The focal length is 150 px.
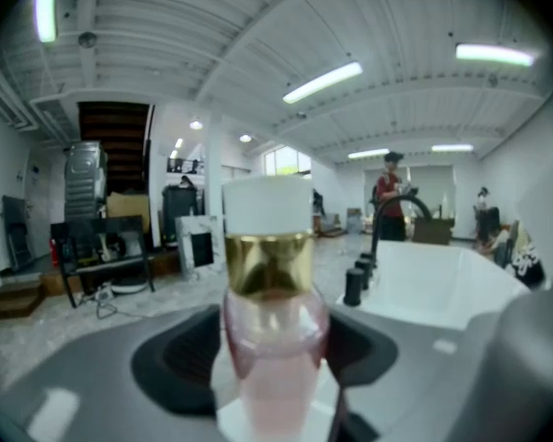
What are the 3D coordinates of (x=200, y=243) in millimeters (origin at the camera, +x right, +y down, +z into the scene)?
(-924, 265, 1680)

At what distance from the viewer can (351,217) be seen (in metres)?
5.583

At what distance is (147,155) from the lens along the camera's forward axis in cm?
241.7

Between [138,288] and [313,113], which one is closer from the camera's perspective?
[138,288]

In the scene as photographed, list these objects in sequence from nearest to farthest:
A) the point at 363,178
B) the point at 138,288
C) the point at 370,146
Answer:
the point at 138,288
the point at 370,146
the point at 363,178

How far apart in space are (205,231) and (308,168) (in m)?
6.131

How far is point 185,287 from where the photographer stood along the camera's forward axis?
1.406m

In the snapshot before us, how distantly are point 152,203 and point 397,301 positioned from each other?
2668mm

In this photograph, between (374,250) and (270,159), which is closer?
(374,250)

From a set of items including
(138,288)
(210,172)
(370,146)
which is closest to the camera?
(138,288)

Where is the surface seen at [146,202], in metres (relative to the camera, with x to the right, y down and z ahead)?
(-1.756, -0.281, 1.625)

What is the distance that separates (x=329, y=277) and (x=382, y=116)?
346.2cm

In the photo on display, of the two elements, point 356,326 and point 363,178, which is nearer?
point 356,326

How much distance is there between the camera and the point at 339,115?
276.3cm

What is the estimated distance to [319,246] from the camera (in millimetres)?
3455

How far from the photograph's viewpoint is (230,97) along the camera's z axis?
2.138m

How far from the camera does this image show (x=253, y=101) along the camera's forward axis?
2306 mm

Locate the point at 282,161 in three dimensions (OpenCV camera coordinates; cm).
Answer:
(34.6, -310.1, 749.4)

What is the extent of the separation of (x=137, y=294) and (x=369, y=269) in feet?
6.514

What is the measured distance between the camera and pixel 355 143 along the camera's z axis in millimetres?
3762

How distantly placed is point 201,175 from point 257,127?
19.750ft

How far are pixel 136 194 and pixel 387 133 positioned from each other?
5.718m

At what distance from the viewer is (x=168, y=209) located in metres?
1.948
